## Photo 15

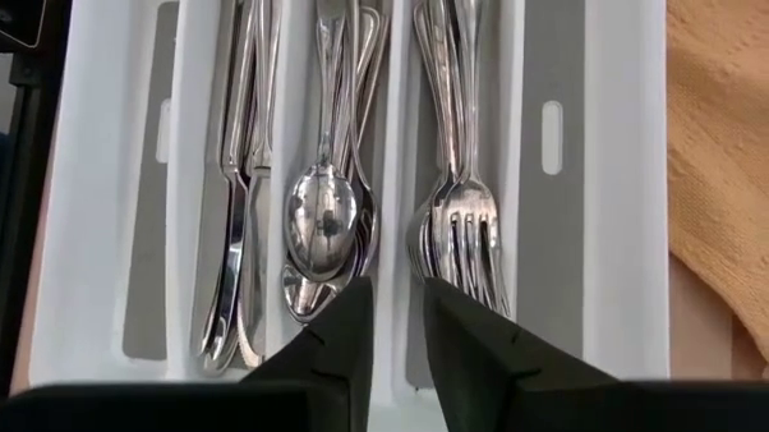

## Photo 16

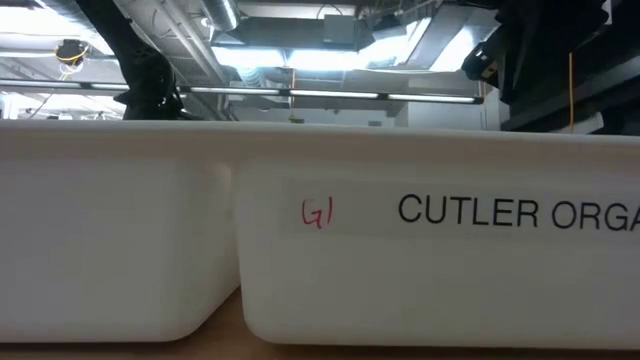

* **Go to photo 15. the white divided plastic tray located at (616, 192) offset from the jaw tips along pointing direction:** 0.108 m
